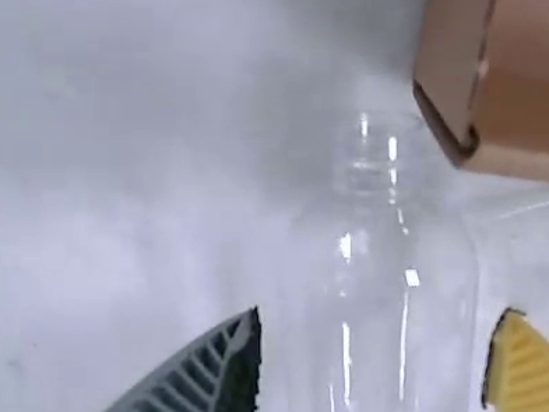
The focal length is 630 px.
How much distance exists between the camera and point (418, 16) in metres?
0.14

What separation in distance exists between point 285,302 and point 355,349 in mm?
22

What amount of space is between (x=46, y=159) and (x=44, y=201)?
1.1 cm

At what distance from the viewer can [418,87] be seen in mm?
133

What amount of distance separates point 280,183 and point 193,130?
23mm

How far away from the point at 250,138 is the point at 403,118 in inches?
1.38

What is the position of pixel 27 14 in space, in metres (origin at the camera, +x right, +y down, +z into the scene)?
(-0.052, -0.040, 0.139)

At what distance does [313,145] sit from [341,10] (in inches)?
1.18

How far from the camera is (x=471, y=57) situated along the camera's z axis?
0.09 metres

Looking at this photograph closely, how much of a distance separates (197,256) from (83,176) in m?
0.03

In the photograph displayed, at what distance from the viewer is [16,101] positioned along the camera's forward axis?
146mm

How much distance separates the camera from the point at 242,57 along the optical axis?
14.0 centimetres

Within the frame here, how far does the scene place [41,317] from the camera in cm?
16.6

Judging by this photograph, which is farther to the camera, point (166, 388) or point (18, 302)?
point (18, 302)

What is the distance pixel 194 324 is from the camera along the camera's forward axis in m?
0.17

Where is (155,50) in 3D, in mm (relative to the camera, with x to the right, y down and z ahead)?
(-26, -33, 140)

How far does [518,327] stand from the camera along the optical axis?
119 mm

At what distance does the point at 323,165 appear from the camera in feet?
0.48

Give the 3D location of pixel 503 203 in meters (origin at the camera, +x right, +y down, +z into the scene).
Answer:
(0.055, -0.001, 0.149)

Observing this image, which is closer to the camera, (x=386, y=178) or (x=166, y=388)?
(x=166, y=388)
